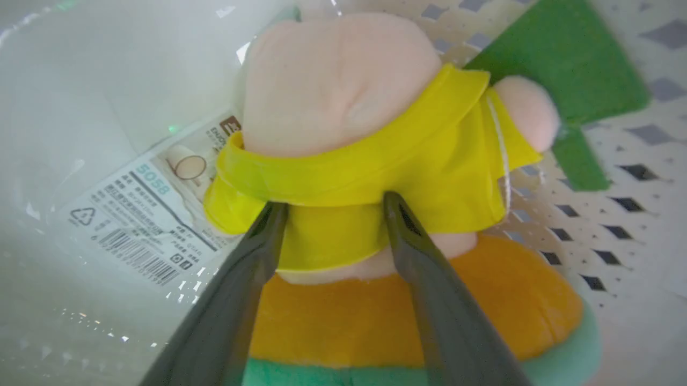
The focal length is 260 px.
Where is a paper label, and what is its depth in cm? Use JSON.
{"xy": [137, 217], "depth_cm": 12.2}
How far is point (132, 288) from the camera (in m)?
0.135
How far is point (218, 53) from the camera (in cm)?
10.4
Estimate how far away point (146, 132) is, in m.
0.108
